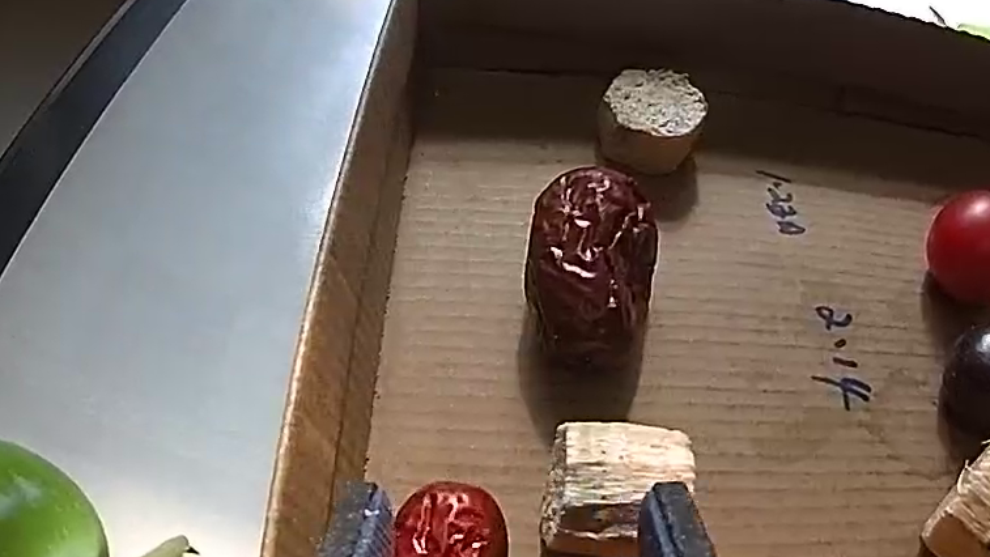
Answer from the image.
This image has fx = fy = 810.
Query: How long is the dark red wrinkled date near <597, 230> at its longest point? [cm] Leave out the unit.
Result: 4.1
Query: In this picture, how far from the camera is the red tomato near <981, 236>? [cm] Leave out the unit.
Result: 17.1
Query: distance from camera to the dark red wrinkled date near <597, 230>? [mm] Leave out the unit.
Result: 157
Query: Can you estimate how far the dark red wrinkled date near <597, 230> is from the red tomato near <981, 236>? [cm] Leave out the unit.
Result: 9.8
